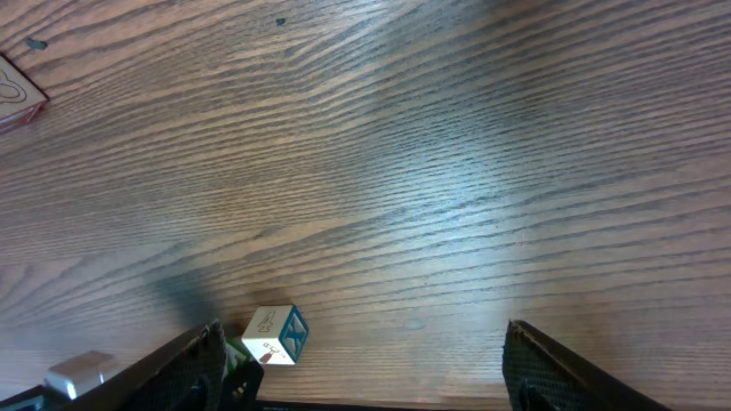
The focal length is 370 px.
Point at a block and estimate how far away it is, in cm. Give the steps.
Pixel: (275, 336)
Edges: (243, 335), (307, 335)
Size in the image = 307 - 243 = 64 px
Physical size ~ 4.5 cm
Depth = focal length * physical size / size in the image = 370 * 4.5 / 64 = 26.0 cm
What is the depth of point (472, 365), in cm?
26.0
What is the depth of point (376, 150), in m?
0.179
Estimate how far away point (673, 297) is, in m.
0.188
